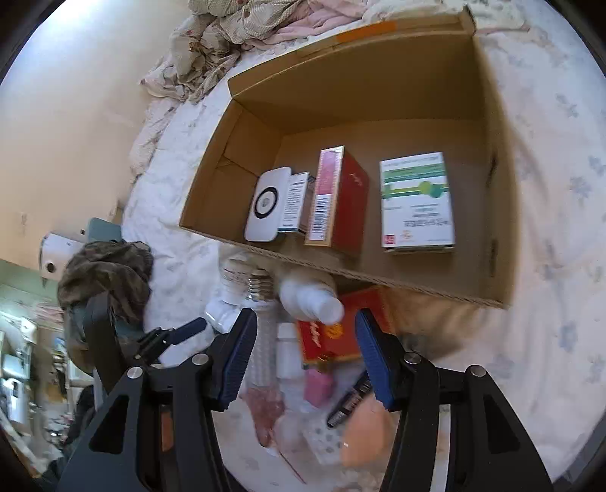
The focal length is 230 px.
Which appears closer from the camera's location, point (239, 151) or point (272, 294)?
point (272, 294)

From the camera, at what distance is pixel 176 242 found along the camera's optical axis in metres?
0.45

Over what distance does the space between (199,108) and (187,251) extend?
641mm

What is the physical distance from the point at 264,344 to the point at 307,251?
10.3 cm

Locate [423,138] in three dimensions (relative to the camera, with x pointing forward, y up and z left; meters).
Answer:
(0.189, 0.112, -0.118)

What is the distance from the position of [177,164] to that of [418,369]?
0.78 metres

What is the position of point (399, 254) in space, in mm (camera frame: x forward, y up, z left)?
(185, -3, -81)

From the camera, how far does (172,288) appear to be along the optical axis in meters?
0.40

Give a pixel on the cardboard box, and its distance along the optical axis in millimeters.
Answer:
(489, 189), 141 millimeters

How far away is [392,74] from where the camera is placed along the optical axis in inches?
5.91

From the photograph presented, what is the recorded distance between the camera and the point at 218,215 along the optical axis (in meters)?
0.27

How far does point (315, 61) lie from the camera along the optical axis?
16.2 cm

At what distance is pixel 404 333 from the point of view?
0.17 meters

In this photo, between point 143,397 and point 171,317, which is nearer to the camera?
point 143,397

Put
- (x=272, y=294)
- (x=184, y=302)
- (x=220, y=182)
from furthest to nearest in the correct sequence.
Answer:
(x=184, y=302), (x=220, y=182), (x=272, y=294)

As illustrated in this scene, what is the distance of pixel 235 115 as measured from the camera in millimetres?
251

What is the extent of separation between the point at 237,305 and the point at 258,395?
0.340 ft

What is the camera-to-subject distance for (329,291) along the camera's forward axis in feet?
0.40

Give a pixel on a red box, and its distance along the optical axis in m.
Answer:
[337,197], 0.173 m
